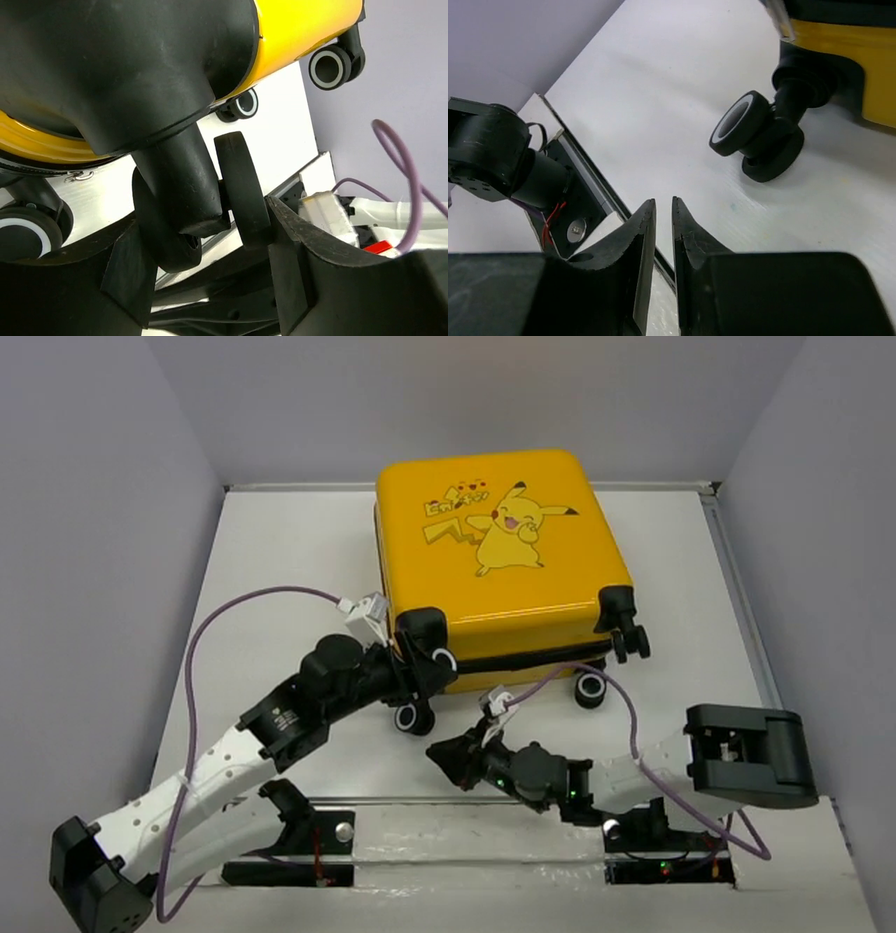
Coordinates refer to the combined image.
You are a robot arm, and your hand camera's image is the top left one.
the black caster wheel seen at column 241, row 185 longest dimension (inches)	2.0
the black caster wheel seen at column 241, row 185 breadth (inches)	0.5
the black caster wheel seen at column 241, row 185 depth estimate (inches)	4.3
